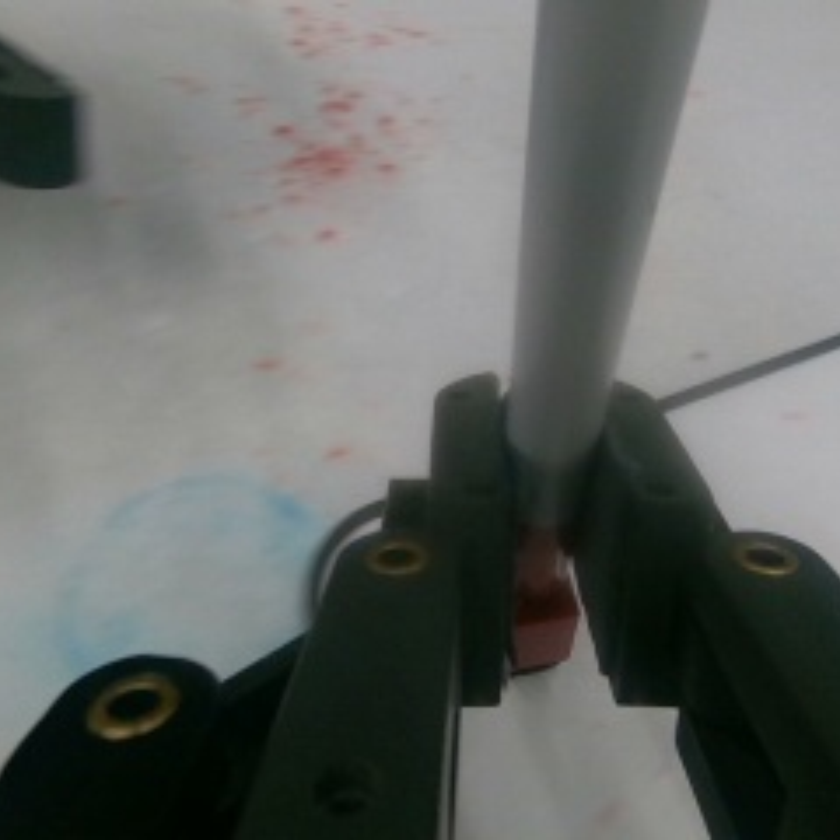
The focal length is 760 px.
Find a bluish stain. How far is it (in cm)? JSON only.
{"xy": [183, 579], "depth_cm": 13.5}
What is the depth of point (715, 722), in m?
0.069
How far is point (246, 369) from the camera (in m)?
0.166
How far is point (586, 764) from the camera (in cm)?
11.4
